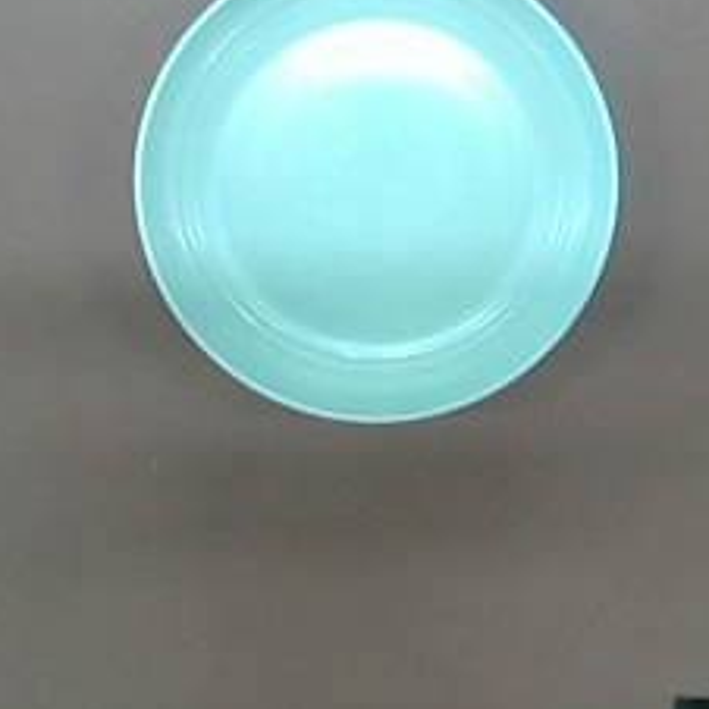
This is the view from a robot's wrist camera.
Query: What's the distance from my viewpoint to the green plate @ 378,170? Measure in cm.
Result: approx. 51.5 cm
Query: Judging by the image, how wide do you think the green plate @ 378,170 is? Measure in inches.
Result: approx. 7.7 in
